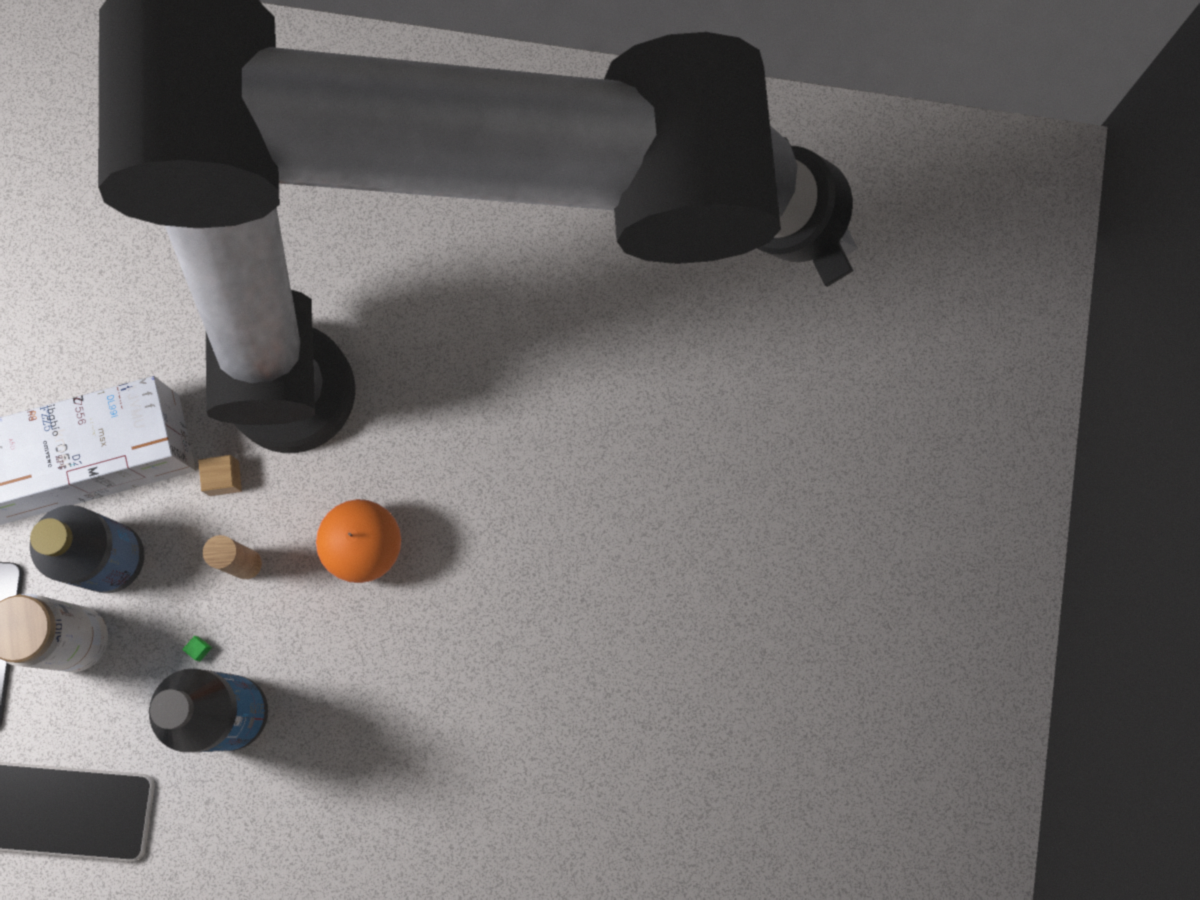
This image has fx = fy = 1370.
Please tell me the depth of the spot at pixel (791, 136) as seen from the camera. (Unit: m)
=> 1.34
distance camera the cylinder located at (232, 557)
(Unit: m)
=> 1.18
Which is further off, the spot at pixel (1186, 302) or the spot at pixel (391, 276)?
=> spot at pixel (391, 276)
